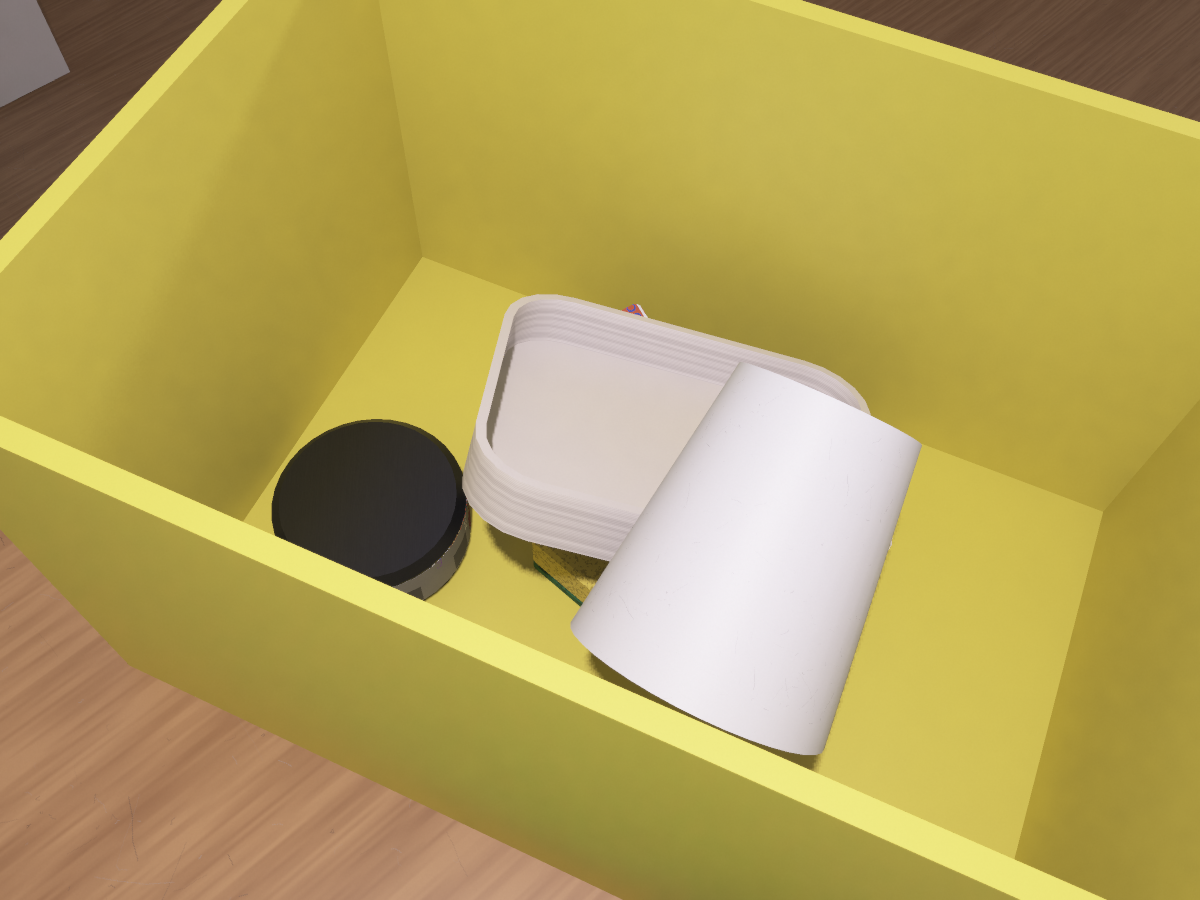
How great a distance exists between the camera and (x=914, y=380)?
1.748 feet

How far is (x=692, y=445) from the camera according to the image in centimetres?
36.7

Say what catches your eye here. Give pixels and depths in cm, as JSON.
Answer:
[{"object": "cup", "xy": [756, 562], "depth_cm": 33.9}]

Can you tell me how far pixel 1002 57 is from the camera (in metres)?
1.764

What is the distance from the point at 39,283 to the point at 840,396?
0.310 meters

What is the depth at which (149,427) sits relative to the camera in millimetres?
440

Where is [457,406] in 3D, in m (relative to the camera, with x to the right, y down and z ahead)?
(-0.070, -0.021, 0.575)

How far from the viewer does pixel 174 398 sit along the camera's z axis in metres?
0.448

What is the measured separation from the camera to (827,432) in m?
0.342

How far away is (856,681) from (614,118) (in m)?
0.261

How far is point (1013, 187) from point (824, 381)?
0.116m

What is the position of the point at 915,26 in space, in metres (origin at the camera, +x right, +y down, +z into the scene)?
(0.485, -0.651, 1.795)

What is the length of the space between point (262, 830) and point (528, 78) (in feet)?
1.068

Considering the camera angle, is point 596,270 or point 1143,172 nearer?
point 1143,172

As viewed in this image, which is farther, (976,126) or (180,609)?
(976,126)

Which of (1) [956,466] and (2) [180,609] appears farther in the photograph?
(1) [956,466]

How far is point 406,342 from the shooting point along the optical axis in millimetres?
593

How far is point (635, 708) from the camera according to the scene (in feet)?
0.908
